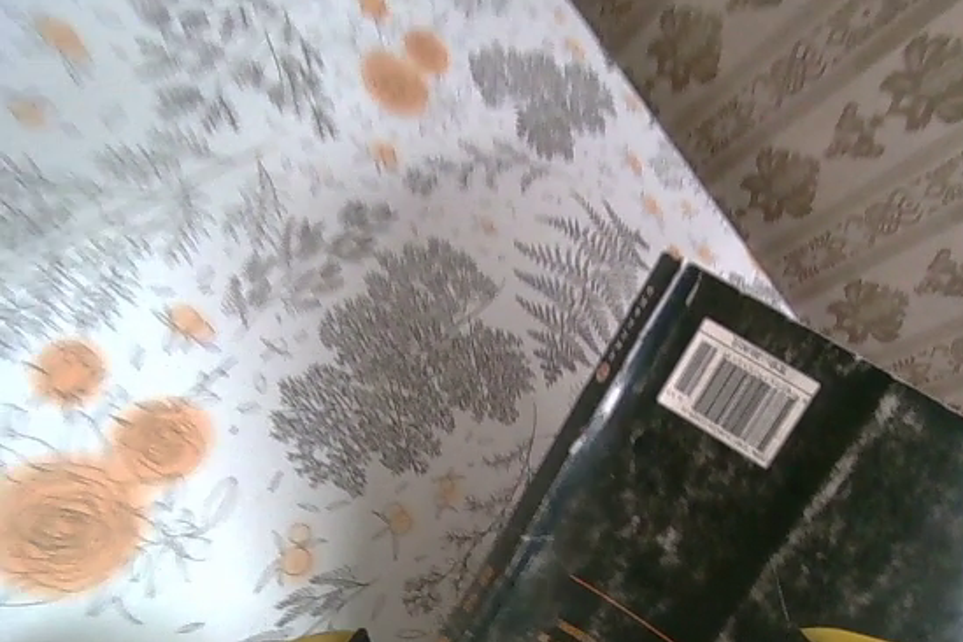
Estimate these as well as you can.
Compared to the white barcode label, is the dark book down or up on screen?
down

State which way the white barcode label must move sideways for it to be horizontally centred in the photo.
left

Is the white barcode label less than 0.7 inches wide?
no

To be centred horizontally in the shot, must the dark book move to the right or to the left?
left

